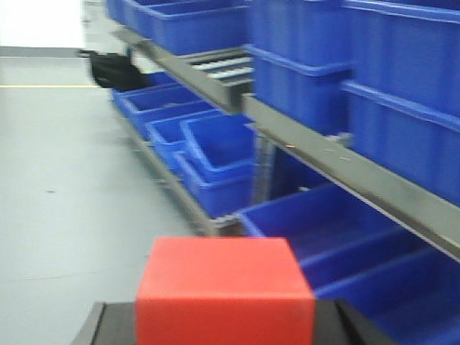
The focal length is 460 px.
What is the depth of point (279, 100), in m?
1.088
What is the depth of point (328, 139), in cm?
102.8
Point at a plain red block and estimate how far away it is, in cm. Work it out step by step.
Pixel: (225, 304)
Edges: (137, 341), (310, 341)
Apparent size = 310 - 137 = 173 px
Physical size ≈ 3.0 cm
Distance = focal length · physical size / apparent size = 460 · 3.0 / 173 = 8.0 cm
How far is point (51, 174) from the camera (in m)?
2.959
